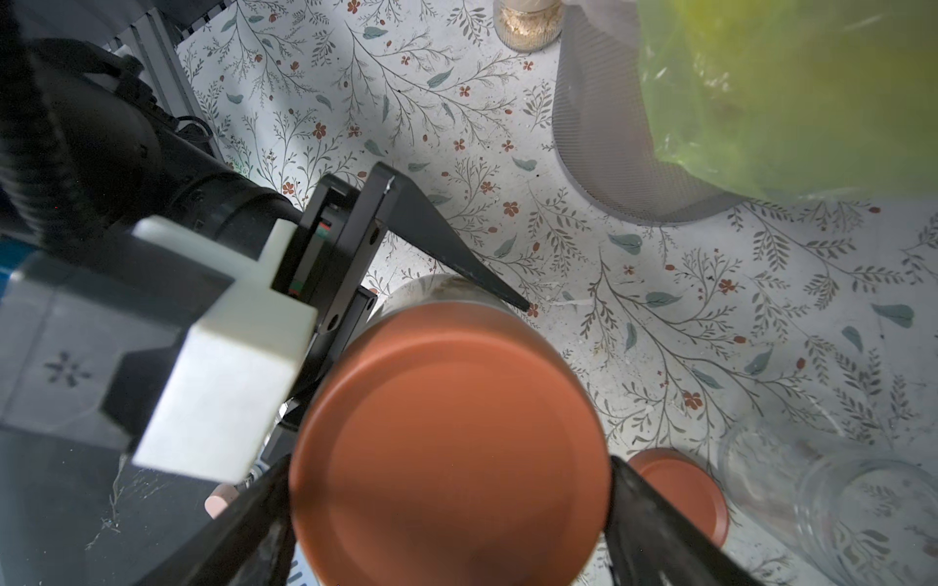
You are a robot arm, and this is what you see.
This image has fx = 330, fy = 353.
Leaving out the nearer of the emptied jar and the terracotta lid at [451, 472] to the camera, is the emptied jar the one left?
yes
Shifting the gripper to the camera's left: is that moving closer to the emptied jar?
no
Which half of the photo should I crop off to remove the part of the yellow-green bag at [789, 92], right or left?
right
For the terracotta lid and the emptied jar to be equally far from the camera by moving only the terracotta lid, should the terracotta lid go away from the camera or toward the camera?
away from the camera
